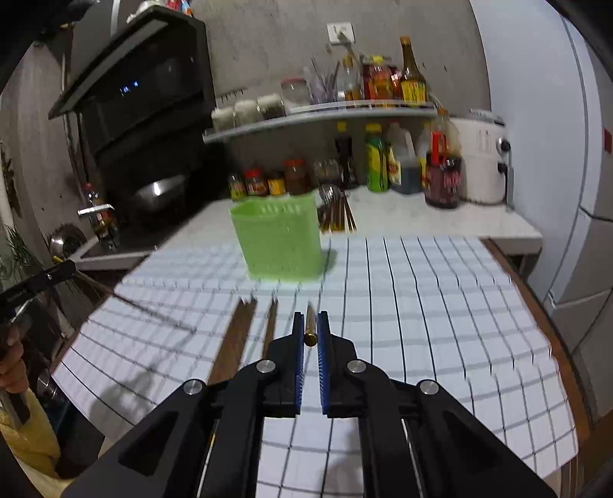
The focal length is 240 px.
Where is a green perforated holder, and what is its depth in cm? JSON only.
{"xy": [281, 241], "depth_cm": 38.1}
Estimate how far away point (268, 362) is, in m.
0.079
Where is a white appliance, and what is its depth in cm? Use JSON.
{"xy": [480, 161], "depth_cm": 52.7}
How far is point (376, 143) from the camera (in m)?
0.683
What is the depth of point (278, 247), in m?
0.389
